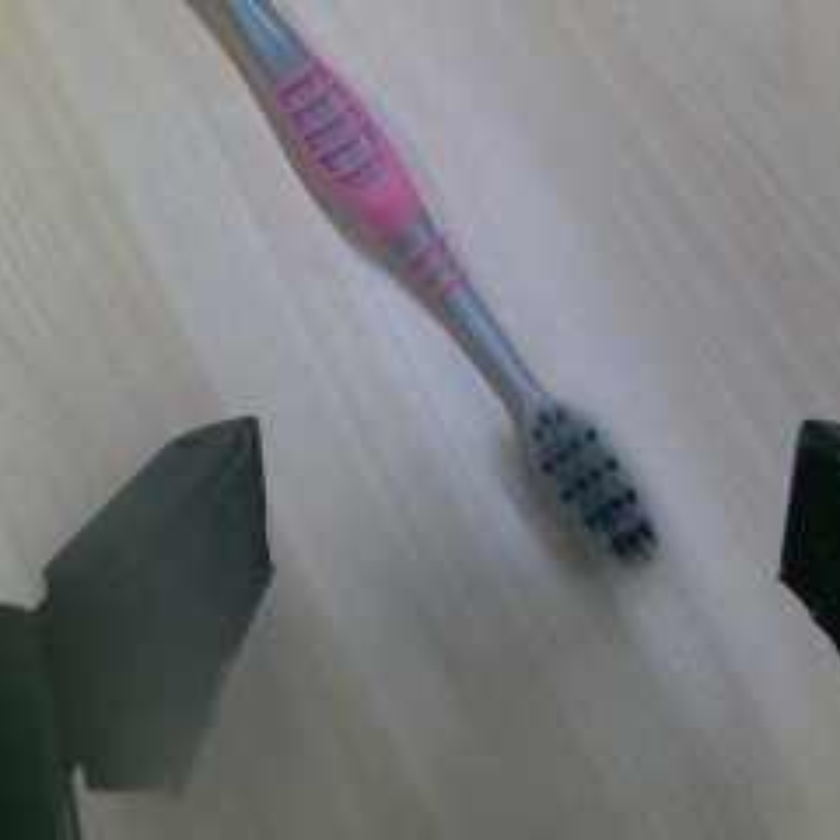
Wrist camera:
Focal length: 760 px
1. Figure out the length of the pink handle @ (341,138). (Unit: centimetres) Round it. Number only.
4
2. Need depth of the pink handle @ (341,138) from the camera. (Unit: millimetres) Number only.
138
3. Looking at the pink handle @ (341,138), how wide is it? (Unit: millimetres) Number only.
13
